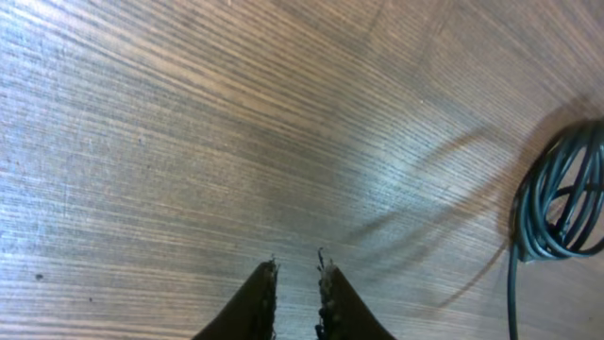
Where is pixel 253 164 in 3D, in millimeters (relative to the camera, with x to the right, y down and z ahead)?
(-24, -3, 150)

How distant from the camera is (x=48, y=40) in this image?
10.7cm

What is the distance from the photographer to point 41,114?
0.113 metres

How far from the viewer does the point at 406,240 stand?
0.206m

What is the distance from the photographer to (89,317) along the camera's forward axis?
0.145m

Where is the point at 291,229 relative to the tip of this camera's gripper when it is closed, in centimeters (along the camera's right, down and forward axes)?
(-0.6, -0.2, 7.5)

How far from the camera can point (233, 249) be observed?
0.528 feet

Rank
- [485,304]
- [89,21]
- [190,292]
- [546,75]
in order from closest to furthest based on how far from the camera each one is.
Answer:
[89,21] < [190,292] < [546,75] < [485,304]

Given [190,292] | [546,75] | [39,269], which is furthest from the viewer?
[546,75]

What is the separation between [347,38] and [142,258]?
143 millimetres

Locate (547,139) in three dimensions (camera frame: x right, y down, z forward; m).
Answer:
(0.183, -0.024, 0.227)

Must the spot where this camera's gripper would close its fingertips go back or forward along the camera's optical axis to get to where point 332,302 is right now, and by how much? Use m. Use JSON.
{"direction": "back", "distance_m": 0.023}

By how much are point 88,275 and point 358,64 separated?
0.161m

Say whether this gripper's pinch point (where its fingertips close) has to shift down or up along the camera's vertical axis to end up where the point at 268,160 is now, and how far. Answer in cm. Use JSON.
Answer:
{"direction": "up", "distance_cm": 3.9}

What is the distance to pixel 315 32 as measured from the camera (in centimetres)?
14.0

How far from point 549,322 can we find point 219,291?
1.219 feet

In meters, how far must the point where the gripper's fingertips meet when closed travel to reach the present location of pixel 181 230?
0.078

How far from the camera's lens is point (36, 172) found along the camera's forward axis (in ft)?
0.388

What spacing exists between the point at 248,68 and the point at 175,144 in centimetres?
4.6

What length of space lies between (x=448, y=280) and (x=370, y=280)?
0.078 meters

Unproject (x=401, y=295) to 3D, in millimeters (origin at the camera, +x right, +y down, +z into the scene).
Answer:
(72, 91, 224)

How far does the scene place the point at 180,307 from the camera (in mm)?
161

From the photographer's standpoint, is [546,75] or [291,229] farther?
[546,75]

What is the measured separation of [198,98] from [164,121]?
0.017m

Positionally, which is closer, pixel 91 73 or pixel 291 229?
pixel 91 73

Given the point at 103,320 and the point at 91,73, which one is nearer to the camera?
the point at 91,73

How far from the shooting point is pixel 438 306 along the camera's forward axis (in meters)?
0.245
